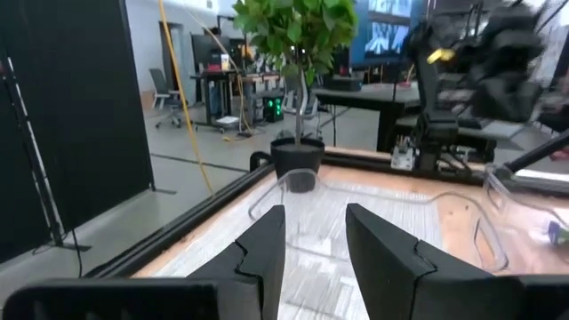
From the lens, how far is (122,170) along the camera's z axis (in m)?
2.250

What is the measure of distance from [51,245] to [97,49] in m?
1.324

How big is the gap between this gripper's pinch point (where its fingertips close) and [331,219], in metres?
0.422

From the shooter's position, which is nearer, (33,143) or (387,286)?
(387,286)

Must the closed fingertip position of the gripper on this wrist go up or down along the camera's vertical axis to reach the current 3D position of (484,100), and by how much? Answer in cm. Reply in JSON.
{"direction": "up", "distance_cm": 10.9}

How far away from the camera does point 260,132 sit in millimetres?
4503

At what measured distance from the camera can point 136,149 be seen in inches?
93.05

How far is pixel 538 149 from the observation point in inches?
23.65

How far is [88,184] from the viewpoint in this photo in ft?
6.535

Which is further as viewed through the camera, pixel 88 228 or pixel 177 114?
pixel 177 114

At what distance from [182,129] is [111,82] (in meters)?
2.619

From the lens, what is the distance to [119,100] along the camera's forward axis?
7.091 ft

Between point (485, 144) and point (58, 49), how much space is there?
2.265 meters

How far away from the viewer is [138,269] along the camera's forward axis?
1.254 feet

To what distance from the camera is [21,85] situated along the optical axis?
1.561 m

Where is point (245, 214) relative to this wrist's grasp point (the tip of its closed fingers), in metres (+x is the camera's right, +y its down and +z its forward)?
(-0.085, 0.076, 0.415)

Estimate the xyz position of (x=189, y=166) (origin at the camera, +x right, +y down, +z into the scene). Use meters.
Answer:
(-1.060, 0.043, 3.142)

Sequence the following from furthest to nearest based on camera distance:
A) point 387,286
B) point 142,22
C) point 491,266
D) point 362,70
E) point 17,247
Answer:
point 142,22
point 17,247
point 362,70
point 491,266
point 387,286

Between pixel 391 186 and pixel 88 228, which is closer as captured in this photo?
pixel 391 186

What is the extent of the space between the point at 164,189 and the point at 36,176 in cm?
99.5

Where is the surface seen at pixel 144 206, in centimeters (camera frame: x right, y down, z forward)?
(-113.9, 35.2, 229.1)

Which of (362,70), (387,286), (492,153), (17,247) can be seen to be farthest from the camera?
(17,247)

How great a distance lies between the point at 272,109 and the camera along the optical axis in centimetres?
506.8

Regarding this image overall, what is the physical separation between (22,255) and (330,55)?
2093 millimetres

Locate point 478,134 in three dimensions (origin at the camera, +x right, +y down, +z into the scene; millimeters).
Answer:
(607, -89, 901)

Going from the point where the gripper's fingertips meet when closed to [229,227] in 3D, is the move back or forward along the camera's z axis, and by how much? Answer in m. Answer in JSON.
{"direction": "forward", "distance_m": 0.376}

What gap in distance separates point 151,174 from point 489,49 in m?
2.611
